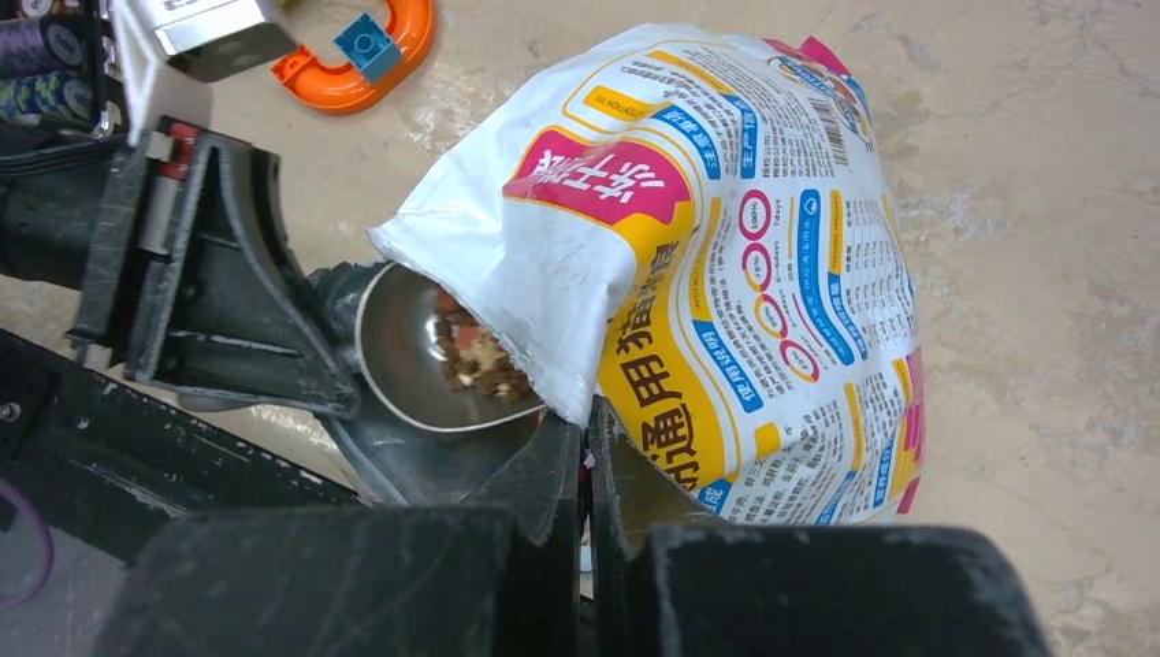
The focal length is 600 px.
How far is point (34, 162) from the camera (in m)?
0.212
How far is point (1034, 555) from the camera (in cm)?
39.1
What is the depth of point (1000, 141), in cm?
41.1
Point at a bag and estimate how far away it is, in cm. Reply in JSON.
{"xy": [650, 222], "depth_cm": 15.0}
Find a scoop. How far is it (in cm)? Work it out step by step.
Location: (397, 348)
Endpoints: (364, 293), (484, 428)
Apparent size = √((484 − 364)² + (428 − 293)²) = 181 px
Real size ≈ 7.7 cm
Depth = focal length × real size / apparent size = 600 × 7.7 / 181 = 25.5 cm
